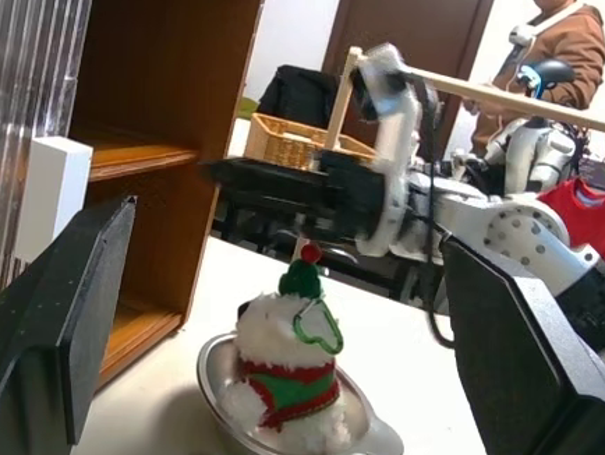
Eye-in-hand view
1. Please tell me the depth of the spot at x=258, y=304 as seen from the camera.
36.7 cm.
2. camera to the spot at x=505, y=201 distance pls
36.9 cm.
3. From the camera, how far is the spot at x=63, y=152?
22.9 cm.
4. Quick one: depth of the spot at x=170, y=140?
45.0 cm.
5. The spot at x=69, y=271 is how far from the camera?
7.6 cm.
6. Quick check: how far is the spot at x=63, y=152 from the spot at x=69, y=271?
17.3 cm.
